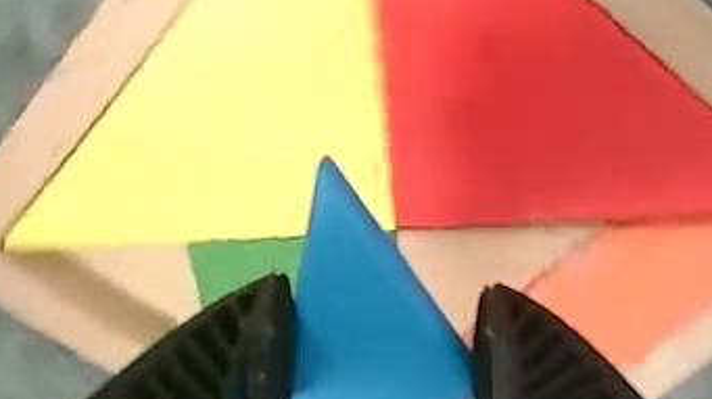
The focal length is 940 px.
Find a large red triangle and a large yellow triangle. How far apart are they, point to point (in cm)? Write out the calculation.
Large red triangle: at (533, 111), depth: about 15.7 cm
Large yellow triangle: at (259, 84), depth: about 15.8 cm
Difference in the image plane: about 4.6 cm
Depth difference = 15.8 - 15.7 = 0.1 cm
Straight-line distance = sqrt(difference in the image plane^2 + depth difference^2) = sqrt(4.6^2 + 0.1^2) = 4.6 cm
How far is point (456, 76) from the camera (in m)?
0.155
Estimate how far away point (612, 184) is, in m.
0.162
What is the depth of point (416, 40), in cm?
15.2
